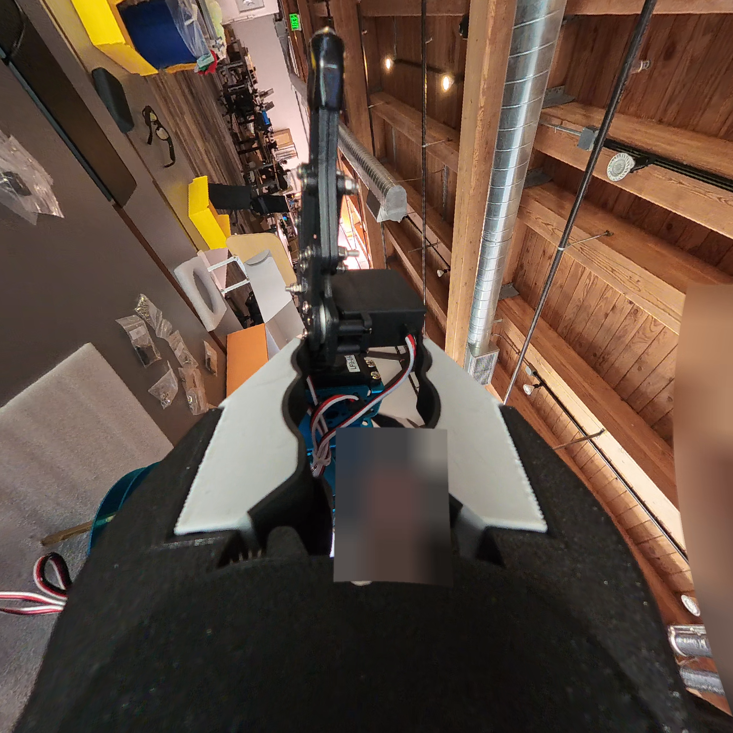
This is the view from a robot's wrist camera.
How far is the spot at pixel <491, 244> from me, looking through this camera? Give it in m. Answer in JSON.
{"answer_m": 2.687}
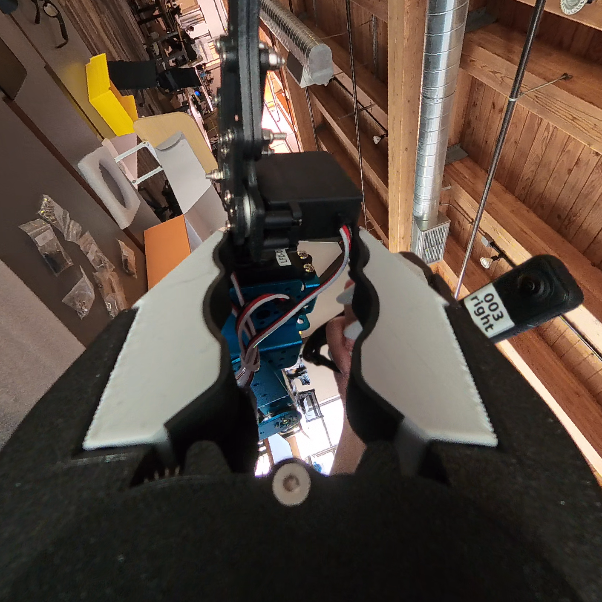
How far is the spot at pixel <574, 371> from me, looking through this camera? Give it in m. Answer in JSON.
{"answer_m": 3.366}
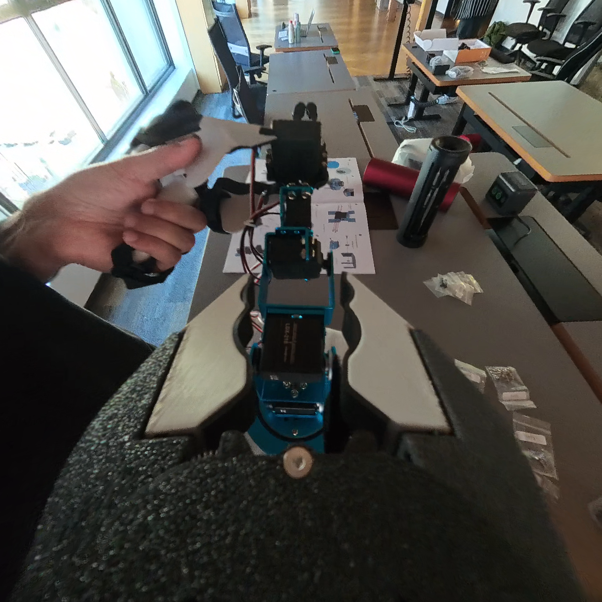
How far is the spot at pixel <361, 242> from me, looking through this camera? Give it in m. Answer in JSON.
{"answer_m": 0.512}
